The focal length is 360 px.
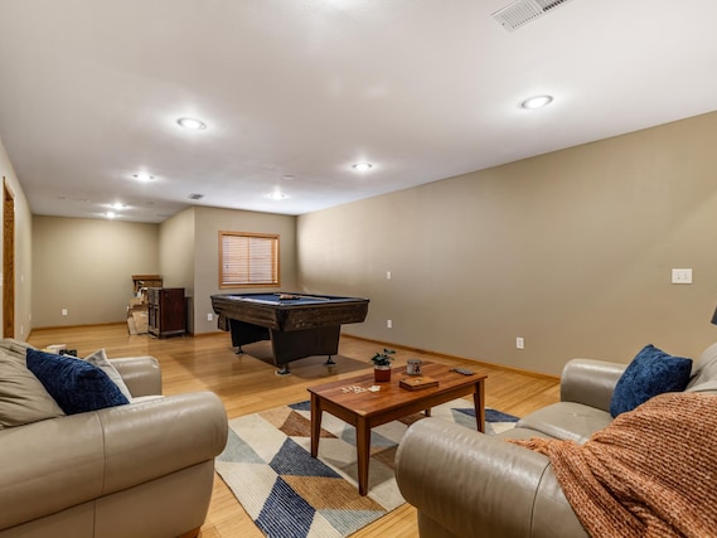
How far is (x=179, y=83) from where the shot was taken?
2315mm

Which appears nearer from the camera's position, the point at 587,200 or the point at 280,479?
the point at 280,479

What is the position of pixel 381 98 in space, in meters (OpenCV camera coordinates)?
(0.16, -1.21, 2.60)

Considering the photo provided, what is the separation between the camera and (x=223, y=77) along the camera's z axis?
7.43 feet

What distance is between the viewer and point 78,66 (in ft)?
6.87

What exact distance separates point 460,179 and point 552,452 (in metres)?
4.11

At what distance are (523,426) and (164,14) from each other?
103 inches

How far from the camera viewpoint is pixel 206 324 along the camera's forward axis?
6.34 m

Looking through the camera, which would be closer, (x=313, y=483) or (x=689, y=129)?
(x=313, y=483)

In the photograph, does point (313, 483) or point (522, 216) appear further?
point (522, 216)

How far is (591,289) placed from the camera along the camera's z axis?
3.63 meters

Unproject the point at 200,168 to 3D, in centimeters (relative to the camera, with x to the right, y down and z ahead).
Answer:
(-183, -117, 414)

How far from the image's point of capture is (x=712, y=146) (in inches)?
118

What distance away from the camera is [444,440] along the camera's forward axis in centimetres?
117

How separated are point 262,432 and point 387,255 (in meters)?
3.64

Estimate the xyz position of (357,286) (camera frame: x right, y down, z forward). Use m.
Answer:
(-0.03, 0.30, 6.29)

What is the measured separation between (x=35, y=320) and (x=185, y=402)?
799 cm

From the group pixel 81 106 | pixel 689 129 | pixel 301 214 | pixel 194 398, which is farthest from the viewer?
pixel 301 214

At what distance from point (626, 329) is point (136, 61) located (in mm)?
4333

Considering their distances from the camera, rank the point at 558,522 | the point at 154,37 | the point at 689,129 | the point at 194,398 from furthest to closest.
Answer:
the point at 689,129
the point at 154,37
the point at 194,398
the point at 558,522

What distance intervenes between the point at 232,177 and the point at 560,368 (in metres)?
4.32

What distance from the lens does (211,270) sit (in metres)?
6.42

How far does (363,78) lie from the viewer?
2.33 metres
